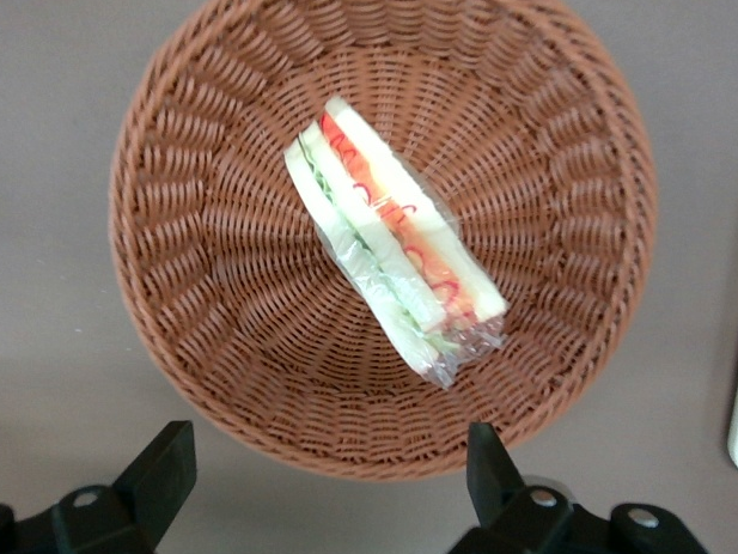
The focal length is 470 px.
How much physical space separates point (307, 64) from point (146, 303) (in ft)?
0.539

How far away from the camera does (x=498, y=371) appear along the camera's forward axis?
0.988 feet

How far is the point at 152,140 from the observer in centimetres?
24.2

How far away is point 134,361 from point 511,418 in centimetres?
25.9

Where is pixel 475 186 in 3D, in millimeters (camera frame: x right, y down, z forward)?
(64, -54, 277)

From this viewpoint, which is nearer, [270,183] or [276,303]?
[270,183]

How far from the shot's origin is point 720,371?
1.063 ft

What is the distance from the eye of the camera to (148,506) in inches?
4.60

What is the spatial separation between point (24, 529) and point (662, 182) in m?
0.344

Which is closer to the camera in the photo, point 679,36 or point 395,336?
point 395,336

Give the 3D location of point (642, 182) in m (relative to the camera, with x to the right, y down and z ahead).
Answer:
(0.139, -0.048, 0.235)

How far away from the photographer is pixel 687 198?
0.967ft

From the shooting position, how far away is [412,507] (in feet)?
1.166

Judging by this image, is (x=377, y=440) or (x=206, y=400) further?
(x=377, y=440)

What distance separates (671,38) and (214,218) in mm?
294

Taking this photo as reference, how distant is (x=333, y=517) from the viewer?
0.358m

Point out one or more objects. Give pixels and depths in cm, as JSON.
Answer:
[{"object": "sandwich", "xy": [391, 268], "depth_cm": 19.6}]

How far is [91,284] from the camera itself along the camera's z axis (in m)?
0.314
